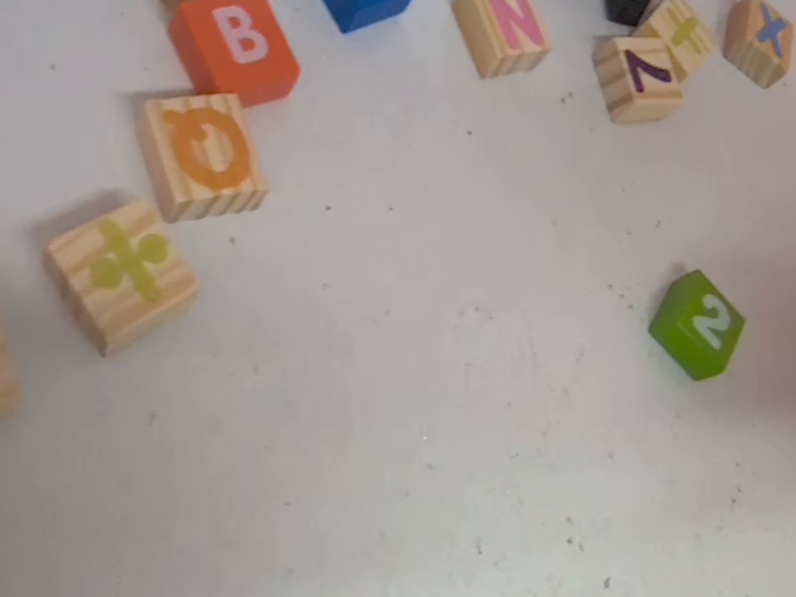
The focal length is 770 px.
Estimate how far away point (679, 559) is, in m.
0.29
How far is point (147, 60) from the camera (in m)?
0.24
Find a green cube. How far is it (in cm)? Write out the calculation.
Position in the image: (693, 325)
Edge pixels: (666, 292), (728, 360)
Size in pixels = √((728 - 666)² + (360 - 292)²) = 92 px
Physical size ≈ 3.5 cm
Distance from the camera = focal length · physical size / size in pixels = 770 · 3.5 / 92 = 29.3 cm
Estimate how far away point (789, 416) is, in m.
0.34
